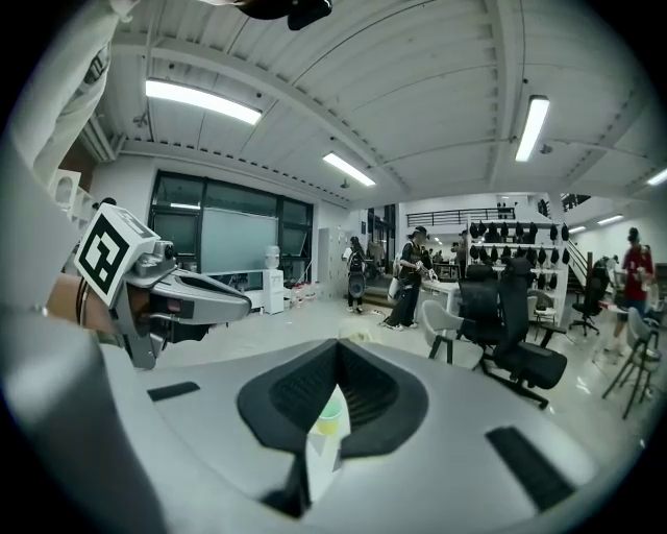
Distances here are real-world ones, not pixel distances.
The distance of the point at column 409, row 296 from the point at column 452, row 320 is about 1218 mm.
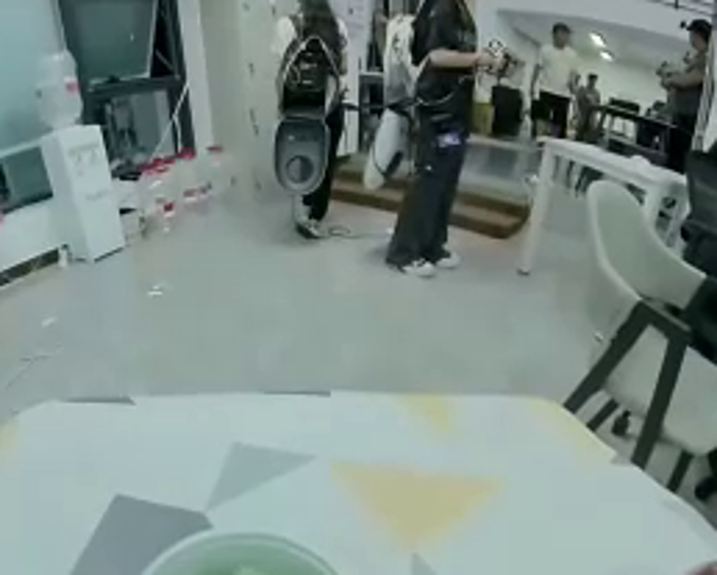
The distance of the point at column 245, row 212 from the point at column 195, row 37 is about 1449 mm.
